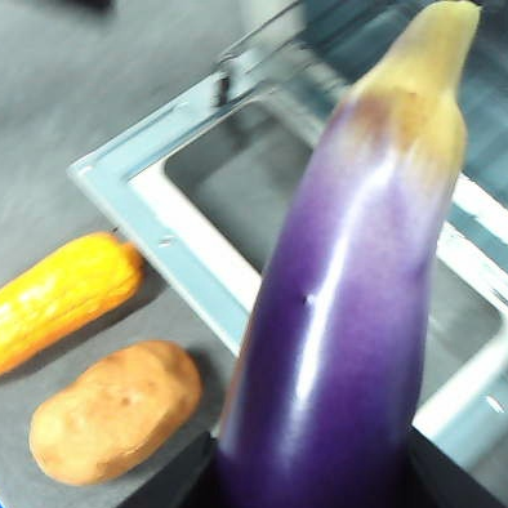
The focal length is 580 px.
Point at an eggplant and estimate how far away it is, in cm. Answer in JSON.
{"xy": [332, 387], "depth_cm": 8.6}
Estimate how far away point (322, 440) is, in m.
0.085
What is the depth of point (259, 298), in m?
0.097
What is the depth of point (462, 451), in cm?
33.7
